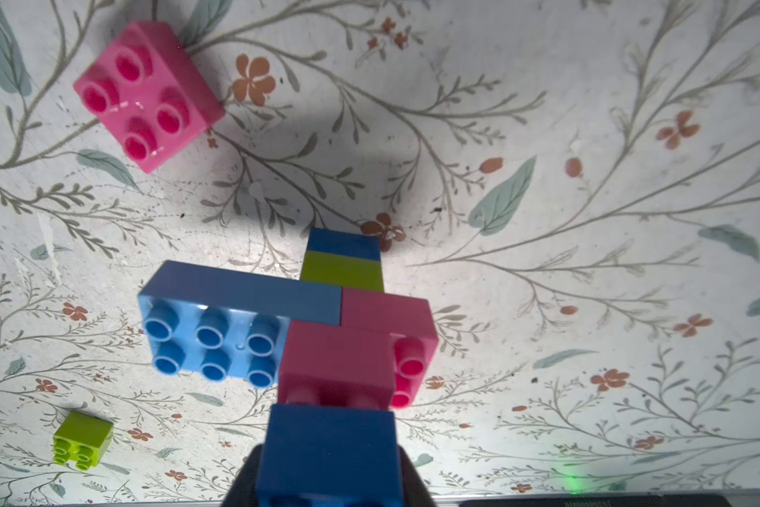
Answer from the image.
Q1. Tap the lime green brick near x=331, y=269 on its right side, camera view. Does the lime green brick near x=331, y=269 end up closer or farther, relative to the blue brick near x=216, y=315?
A1. closer

Q2. Would moving the lime green brick near x=331, y=269 a bit to the right, as the camera sees it, bring it sideways closer to the blue brick near x=216, y=315?
A2. no

Q3. Using the usual image convention with the origin at the top-left corner, which has a smaller row index: the lime green brick near x=331, y=269 or the pink brick near x=142, y=87?
A3. the pink brick

